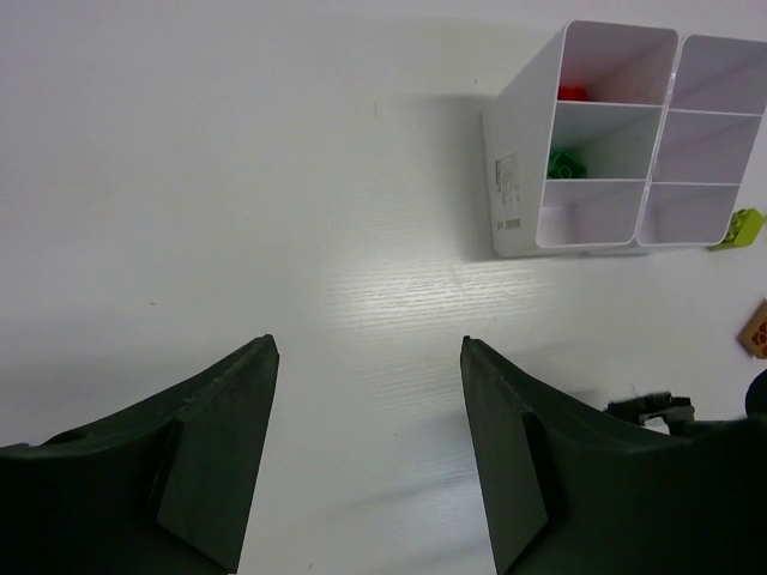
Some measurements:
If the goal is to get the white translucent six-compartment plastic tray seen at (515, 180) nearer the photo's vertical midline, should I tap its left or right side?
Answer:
Right
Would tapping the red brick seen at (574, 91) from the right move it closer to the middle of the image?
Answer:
Yes
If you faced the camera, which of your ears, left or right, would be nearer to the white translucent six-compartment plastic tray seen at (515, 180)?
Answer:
Left
